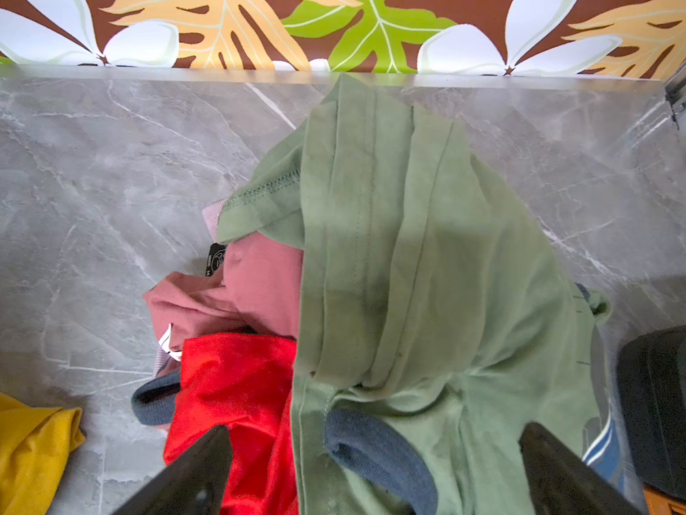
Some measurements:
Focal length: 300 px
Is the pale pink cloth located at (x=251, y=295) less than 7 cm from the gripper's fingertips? No
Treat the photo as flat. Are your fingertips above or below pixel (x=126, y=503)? Above
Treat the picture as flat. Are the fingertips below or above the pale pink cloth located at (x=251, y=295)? Below
